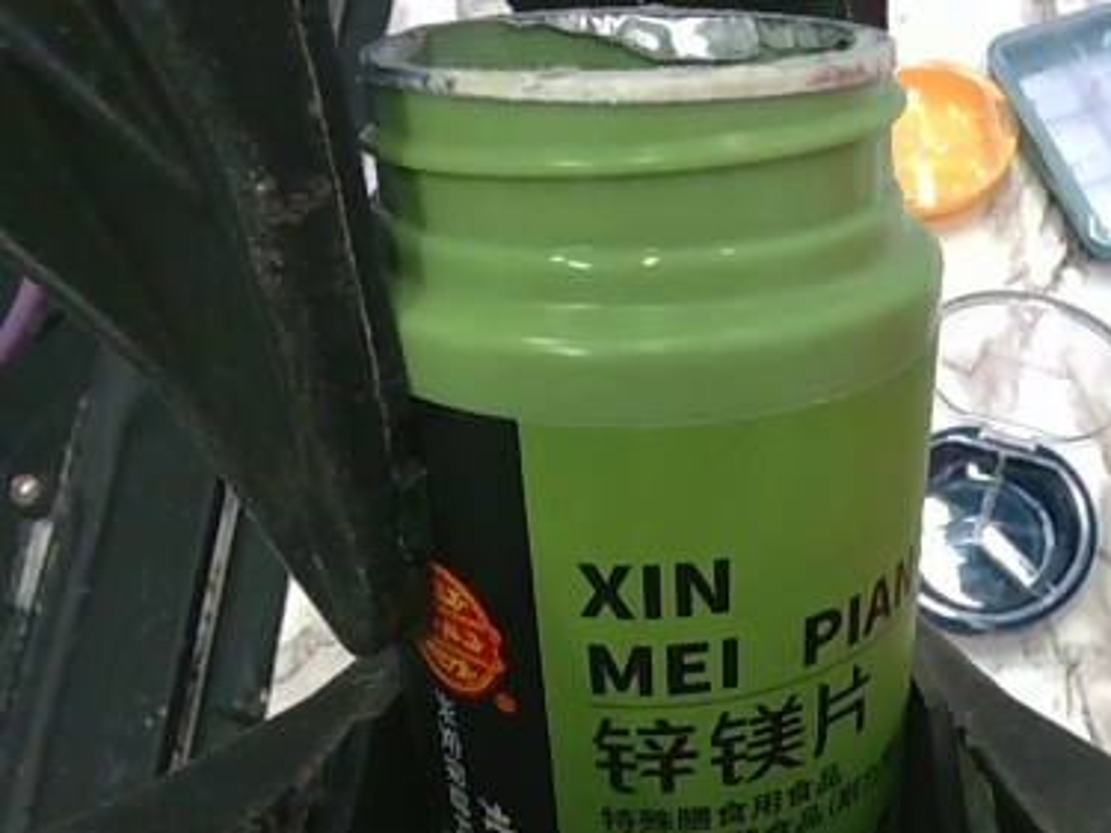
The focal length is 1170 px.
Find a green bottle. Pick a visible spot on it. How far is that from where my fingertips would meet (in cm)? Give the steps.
Where the fingertips would meet: pixel (671, 634), depth ≈ 14.9 cm
Green bottle: pixel (668, 280), depth ≈ 7.5 cm
Forward = object depth − fingertip depth = 7.5 − 14.9 = -7.4 cm
Right of the fingertips ≈ 0.3 cm
Down from the fingertips ≈ -3.3 cm
Total distance = √(forward² + right² + down²) = √((-7.4)² + 0.3² + (-3.3)²) = 8.1 cm
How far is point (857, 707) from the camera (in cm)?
9.7
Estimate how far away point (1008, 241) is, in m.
0.45
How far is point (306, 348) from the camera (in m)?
0.08
